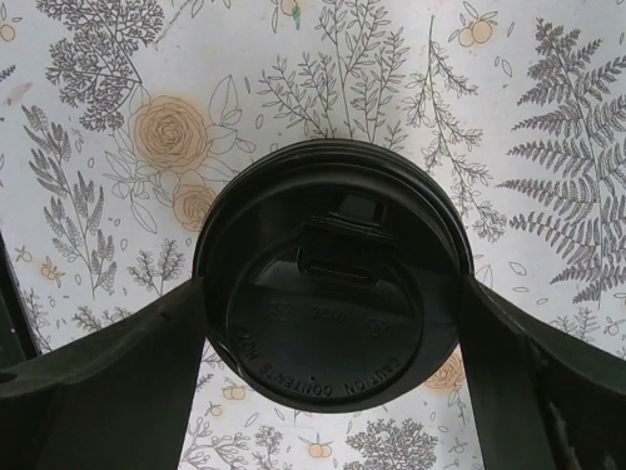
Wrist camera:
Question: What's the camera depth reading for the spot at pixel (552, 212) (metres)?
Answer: Approximately 0.260 metres

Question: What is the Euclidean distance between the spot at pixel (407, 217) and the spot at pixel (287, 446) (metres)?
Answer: Approximately 0.243 metres

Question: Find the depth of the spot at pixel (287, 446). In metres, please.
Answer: Approximately 0.324 metres

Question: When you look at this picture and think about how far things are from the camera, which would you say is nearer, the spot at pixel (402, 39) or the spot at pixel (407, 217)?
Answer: The spot at pixel (407, 217)

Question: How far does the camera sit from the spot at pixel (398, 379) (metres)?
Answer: Approximately 0.153 metres

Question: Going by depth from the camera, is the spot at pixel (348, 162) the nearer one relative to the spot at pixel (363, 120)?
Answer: Yes

